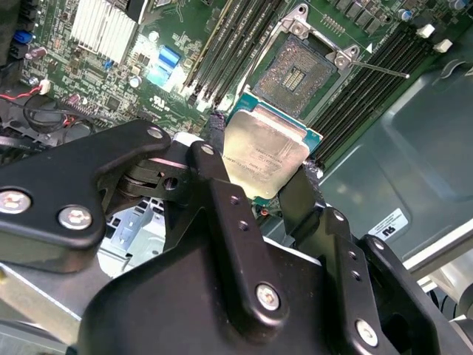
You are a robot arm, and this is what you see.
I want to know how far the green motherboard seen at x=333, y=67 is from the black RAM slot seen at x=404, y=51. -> 5.8 centimetres.
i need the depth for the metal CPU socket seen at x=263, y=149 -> 14.7 centimetres.
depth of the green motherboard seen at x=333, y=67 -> 25.2 centimetres.
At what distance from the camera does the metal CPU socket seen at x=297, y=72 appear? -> 25.6 centimetres.
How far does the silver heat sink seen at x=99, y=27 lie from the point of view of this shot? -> 23.9 centimetres.
